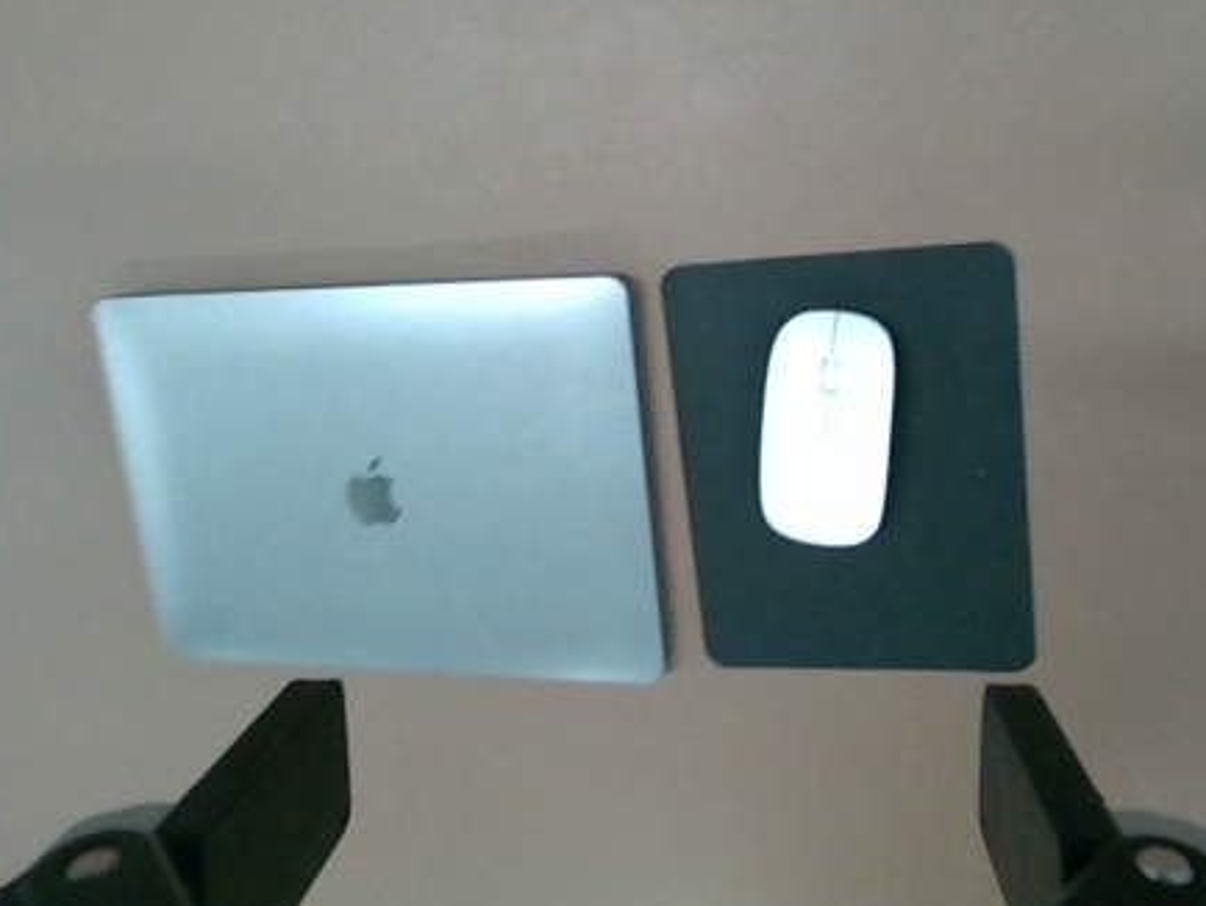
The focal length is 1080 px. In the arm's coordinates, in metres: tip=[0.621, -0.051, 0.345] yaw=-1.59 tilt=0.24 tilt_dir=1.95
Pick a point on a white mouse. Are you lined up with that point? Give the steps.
White mouse: pixel (829, 371)
Going straight down, the gripper lands at: (874, 337)
Error right in the image ~ -0.020 m
Error up in the image ~ -0.016 m
Image right, in the arm's axes = (cos(yaw), sin(yaw)) = (cos(-1.59), sin(-1.59)) = (-0.019, -1.000)
Image up, in the arm's axes = (-sin(yaw), cos(yaw)) = (1.000, -0.019)
Move = error right * image right + error up * image up = -0.020 * (-0.019, -1.000) + (-0.016) * (1.000, -0.019) = (-0.016, 0.020) m
Target = tip + move = (0.621, -0.051) + (-0.016, 0.020) = (0.605, -0.031) m
Length of the move = sqrt((-0.016)**2 + 0.020**2) = 0.026 m
Lined up (within 0.02 m)? 0.026 >= 0.02, so no
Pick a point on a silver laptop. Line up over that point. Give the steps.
Silver laptop: pixel (393, 476)
Going straight down, the gripper lands at: (874, 337)
Error right in the image ~ -0.249 m
Error up in the image ~ -0.079 m
Image right, in the arm's axes = (cos(yaw), sin(yaw)) = (cos(-1.59), sin(-1.59)) = (-0.019, -1.000)
Image up, in the arm's axes = (-sin(yaw), cos(yaw)) = (1.000, -0.019)
Move = error right * image right + error up * image up = -0.249 * (-0.019, -1.000) + (-0.079) * (1.000, -0.019) = (-0.074, 0.251) m
Target = tip + move = (0.621, -0.051) + (-0.074, 0.251) = (0.547, 0.200) m
Length of the move = sqrt((-0.074)**2 + 0.251**2) = 0.262 m
Lined up already (within 0.02 m)? 0.262 >= 0.02, so no
